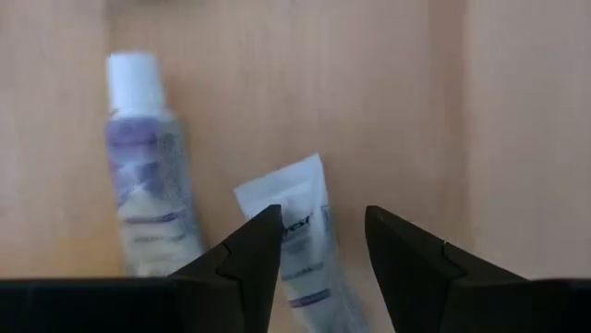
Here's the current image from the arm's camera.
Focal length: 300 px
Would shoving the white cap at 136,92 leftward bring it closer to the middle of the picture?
no
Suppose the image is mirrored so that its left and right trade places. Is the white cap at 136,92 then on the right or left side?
right
